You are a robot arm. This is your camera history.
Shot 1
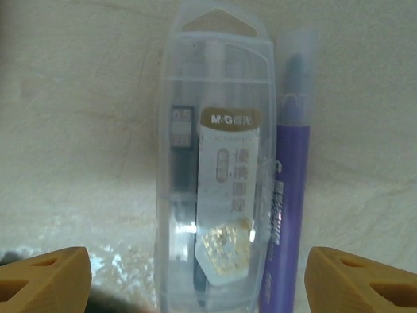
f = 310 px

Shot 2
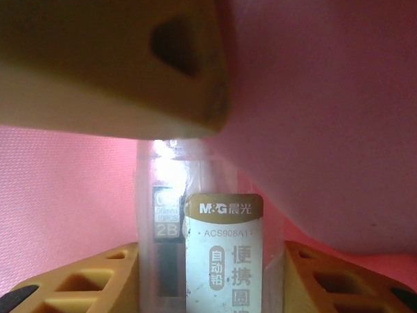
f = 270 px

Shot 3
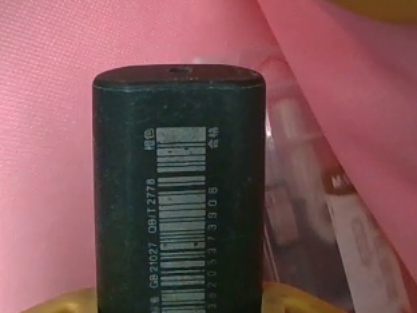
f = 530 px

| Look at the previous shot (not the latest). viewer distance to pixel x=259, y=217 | 0.070 metres |
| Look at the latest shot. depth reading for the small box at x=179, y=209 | 0.075 metres |
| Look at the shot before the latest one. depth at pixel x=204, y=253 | 0.068 metres |
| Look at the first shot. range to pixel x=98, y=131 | 0.133 metres |
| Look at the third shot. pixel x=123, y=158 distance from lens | 0.072 metres |
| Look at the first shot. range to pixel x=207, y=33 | 0.123 metres |
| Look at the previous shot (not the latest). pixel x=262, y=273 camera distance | 0.074 metres |
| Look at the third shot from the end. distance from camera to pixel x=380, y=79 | 0.129 metres |
